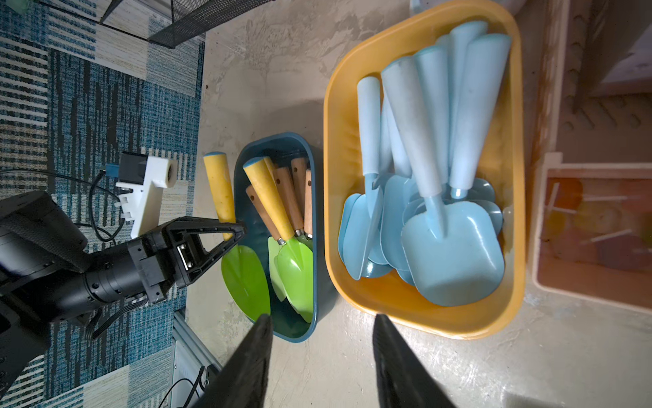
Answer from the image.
If the green-bladed metal shovel gets towed away from the middle of the image, which side goes first, right or left?

Left

Want the green-bladed metal shovel closer to the image centre? Push it from which side, left or right?

Left

